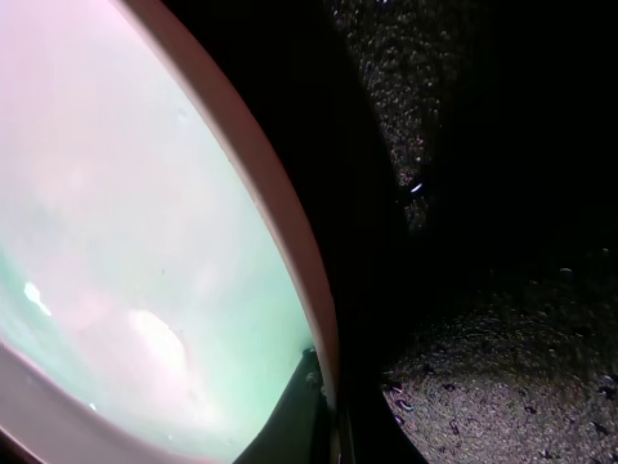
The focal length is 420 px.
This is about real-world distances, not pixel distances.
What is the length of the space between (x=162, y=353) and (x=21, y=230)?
6.5 centimetres

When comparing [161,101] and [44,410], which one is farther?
[44,410]

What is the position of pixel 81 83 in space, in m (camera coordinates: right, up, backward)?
(-0.054, 0.036, -0.102)

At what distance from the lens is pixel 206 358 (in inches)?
5.08

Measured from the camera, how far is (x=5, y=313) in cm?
17.6

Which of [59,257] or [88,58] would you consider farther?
[59,257]

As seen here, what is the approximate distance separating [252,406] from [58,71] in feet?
0.338

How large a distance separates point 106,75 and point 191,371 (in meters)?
0.090

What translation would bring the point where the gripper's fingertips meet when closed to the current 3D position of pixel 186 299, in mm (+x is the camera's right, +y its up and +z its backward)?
(-40, 15, -27)

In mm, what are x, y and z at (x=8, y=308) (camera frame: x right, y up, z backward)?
(-122, -31, -174)

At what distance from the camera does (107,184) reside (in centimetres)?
11.6

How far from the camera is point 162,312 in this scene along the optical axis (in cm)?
13.1

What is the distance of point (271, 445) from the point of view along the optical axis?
0.060 meters

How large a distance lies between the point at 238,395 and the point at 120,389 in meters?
0.064

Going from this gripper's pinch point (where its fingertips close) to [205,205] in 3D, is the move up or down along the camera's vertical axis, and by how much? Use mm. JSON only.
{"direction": "up", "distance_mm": 41}

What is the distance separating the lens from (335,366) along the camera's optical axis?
3.20 inches

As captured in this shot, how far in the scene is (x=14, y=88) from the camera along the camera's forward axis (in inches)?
4.49

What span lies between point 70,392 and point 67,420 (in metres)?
0.012

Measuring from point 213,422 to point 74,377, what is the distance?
2.87 inches

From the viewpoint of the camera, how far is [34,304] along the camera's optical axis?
0.543ft

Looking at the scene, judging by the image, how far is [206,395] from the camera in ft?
0.448

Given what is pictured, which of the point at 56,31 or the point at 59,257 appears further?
the point at 59,257

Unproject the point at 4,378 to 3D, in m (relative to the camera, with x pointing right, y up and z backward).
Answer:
(-0.128, -0.062, -0.181)

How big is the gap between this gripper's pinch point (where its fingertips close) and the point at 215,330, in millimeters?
41
